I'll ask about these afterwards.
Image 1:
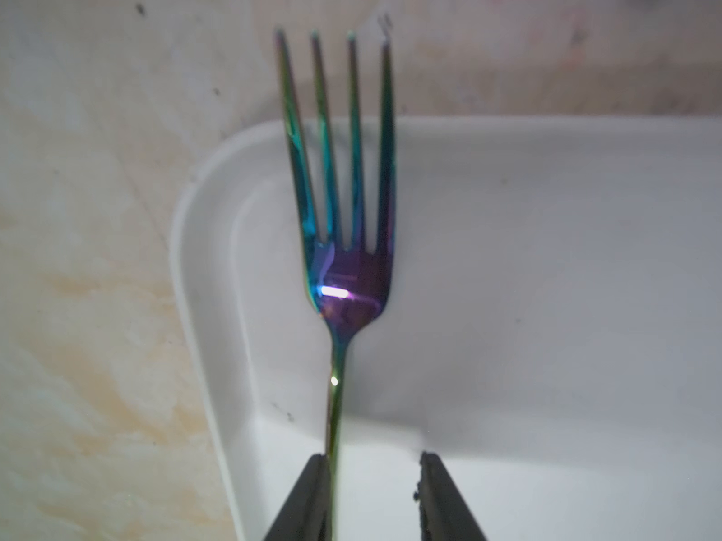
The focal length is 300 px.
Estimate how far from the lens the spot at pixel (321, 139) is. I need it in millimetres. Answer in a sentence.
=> The camera sees the spot at pixel (321, 139) at a depth of 67mm.
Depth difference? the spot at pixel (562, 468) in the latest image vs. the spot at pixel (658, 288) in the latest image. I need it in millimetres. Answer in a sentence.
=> Relative to the camera, the spot at pixel (562, 468) in the latest image is deeper than the spot at pixel (658, 288) in the latest image by 22mm.
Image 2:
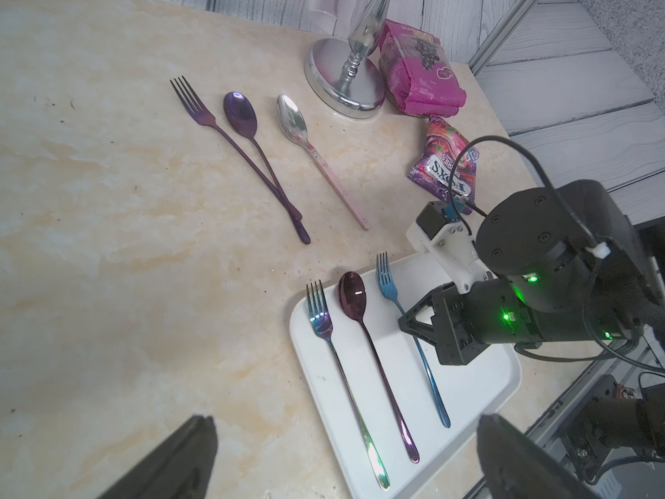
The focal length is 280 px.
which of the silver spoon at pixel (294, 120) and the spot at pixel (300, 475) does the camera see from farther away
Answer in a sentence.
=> Of the silver spoon at pixel (294, 120) and the spot at pixel (300, 475), the more remote from the camera is the silver spoon at pixel (294, 120).
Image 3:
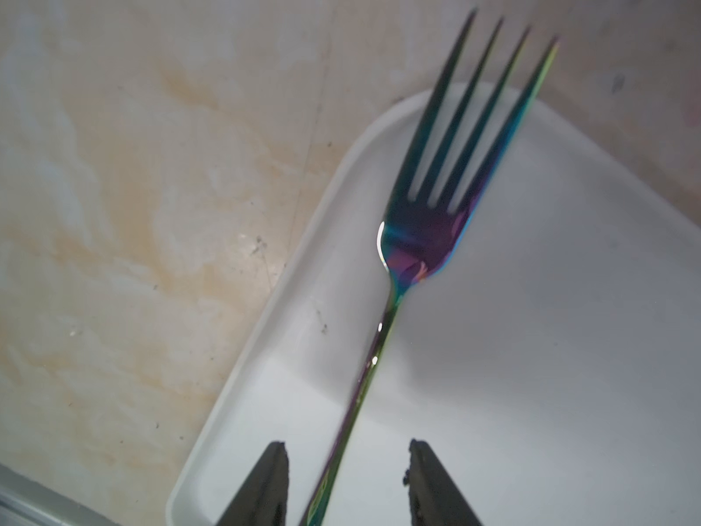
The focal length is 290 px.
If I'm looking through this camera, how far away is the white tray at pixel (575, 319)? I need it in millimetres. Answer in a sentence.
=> The distance from the camera to the white tray at pixel (575, 319) is 88mm.
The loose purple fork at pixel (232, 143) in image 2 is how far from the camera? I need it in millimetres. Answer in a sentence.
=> In camera coordinates, the loose purple fork at pixel (232, 143) in image 2 has a depth of 341mm.
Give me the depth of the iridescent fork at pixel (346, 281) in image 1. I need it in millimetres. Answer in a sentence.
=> The depth of the iridescent fork at pixel (346, 281) in image 1 is 74mm.
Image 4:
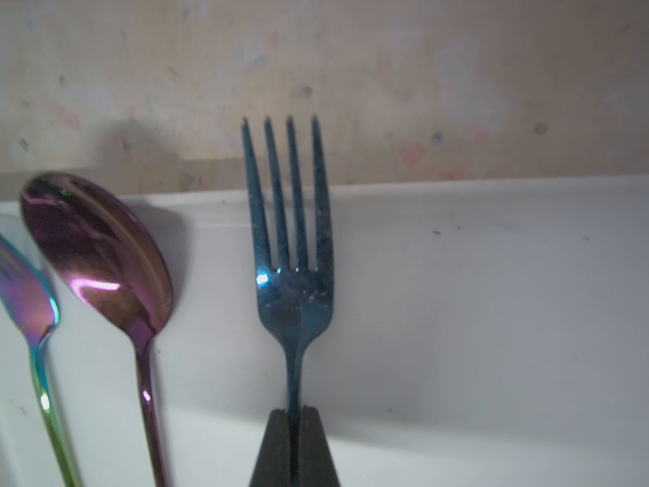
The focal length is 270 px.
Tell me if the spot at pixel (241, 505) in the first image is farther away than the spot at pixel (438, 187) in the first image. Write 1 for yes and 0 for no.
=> 1
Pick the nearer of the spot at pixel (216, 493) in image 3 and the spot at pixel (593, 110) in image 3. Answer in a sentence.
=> In the comparison between the spot at pixel (216, 493) in image 3 and the spot at pixel (593, 110) in image 3, the closer to the camera is the spot at pixel (593, 110) in image 3.
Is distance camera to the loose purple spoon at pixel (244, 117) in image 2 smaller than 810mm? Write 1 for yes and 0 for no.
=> 1
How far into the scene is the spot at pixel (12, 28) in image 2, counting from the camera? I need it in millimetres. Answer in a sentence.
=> The distance between the lens and the spot at pixel (12, 28) in image 2 is 288mm.
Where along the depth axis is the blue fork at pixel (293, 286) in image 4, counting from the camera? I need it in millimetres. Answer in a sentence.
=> From where the picture was taken, the blue fork at pixel (293, 286) in image 4 is about 76mm away.
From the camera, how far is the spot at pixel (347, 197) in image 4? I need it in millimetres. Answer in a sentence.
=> The spot at pixel (347, 197) in image 4 sits 77mm from the camera.
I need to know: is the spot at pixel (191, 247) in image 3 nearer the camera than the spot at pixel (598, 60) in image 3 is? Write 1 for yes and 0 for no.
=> 0
